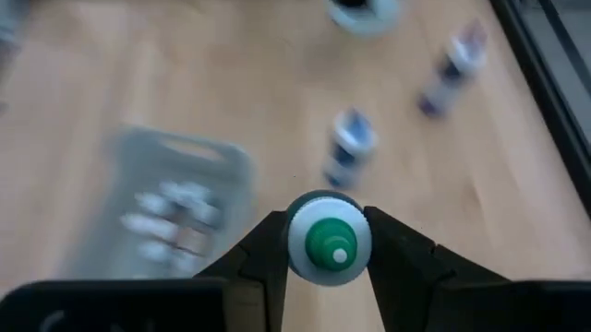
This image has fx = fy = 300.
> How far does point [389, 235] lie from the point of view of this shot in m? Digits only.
0.08
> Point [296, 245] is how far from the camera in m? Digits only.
0.09
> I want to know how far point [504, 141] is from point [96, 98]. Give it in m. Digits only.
0.49
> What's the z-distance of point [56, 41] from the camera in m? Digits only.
0.41
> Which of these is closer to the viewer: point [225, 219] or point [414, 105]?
point [225, 219]
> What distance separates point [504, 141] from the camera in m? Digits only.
0.34
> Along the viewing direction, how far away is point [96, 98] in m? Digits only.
0.37
